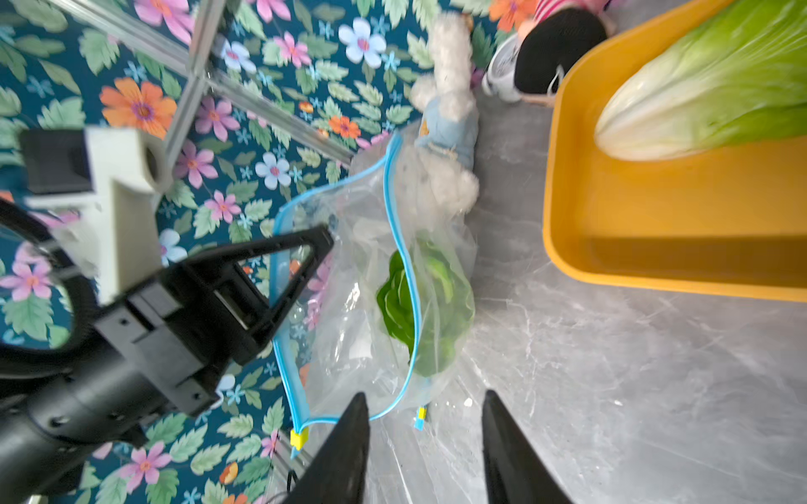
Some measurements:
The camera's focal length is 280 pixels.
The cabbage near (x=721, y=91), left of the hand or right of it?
Right

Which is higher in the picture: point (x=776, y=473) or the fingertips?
The fingertips

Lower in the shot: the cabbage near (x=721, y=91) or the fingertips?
The fingertips

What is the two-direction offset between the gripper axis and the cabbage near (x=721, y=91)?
23 cm to the right, 9 cm up

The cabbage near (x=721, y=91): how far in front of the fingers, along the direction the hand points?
18 cm

